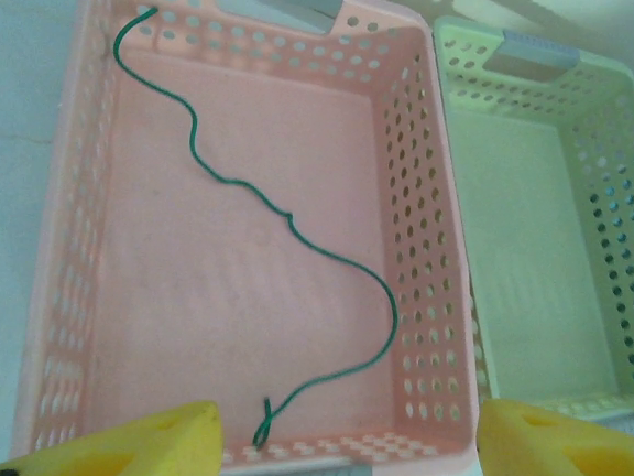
Operator: Scanning the photo from its left edge to its right, does the centre come after or before the pink basket at pixel (179, 294)?
Robot: After
Operator: Facing the lens head-on, would the green basket at pixel (580, 266) be off to your right or left?
Robot: Left
